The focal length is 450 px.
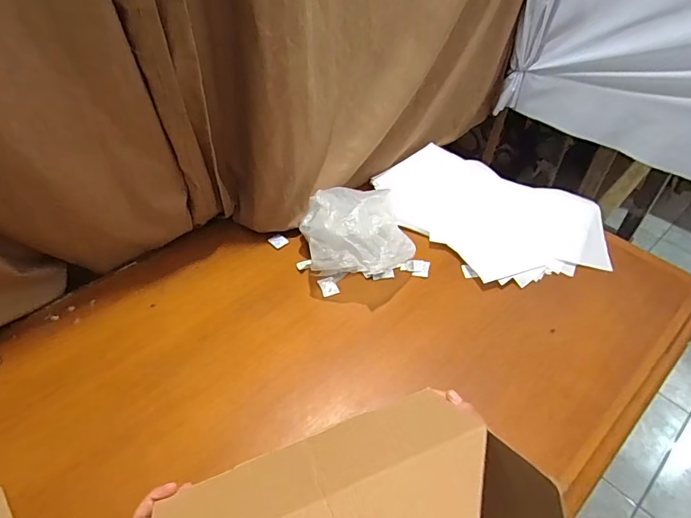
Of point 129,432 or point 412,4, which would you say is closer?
point 129,432

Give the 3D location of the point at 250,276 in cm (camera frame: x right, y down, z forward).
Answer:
(-17.5, 3.3, 81.9)

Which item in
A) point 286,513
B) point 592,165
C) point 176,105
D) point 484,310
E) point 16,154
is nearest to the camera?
point 286,513

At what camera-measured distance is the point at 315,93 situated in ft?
2.439

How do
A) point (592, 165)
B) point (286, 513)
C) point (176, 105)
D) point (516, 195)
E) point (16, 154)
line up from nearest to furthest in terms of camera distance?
1. point (286, 513)
2. point (16, 154)
3. point (176, 105)
4. point (516, 195)
5. point (592, 165)

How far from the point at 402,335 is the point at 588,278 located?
14.32 inches

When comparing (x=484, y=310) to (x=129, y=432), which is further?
(x=484, y=310)

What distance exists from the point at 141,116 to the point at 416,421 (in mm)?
561

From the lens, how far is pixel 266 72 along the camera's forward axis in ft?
2.160

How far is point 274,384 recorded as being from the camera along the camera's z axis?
2.172 feet

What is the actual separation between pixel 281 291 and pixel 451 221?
443mm

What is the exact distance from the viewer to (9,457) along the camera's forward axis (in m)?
0.580

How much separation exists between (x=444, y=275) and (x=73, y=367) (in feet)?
2.061

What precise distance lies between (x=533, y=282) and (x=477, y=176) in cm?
30.8

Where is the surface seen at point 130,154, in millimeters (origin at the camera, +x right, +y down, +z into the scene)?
(-324, -157, 671)

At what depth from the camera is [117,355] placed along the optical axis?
2.262 feet

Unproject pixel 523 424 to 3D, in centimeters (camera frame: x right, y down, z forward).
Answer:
(25.1, 23.3, 62.9)

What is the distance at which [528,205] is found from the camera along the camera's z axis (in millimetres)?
973

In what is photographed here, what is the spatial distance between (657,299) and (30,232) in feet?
3.380

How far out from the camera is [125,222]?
0.743m

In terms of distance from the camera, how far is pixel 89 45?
0.556m

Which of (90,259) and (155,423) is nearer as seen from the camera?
(155,423)

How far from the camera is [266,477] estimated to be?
1.172 feet
